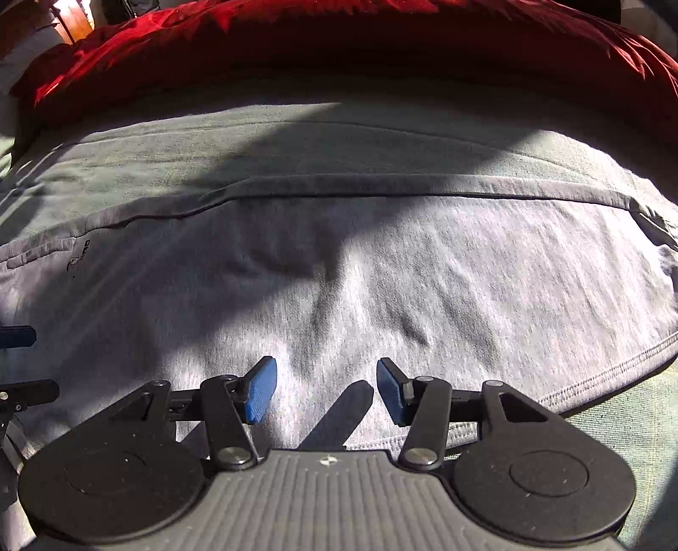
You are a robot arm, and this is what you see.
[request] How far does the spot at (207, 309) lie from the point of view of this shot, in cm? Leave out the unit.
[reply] 20.4
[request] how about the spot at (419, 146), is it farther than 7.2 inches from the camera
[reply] Yes.
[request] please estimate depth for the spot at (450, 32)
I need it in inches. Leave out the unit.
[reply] 11.3
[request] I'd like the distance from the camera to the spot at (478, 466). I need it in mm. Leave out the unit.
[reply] 51
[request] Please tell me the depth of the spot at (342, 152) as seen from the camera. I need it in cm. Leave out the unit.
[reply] 27.0
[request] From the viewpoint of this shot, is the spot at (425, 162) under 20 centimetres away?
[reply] No.
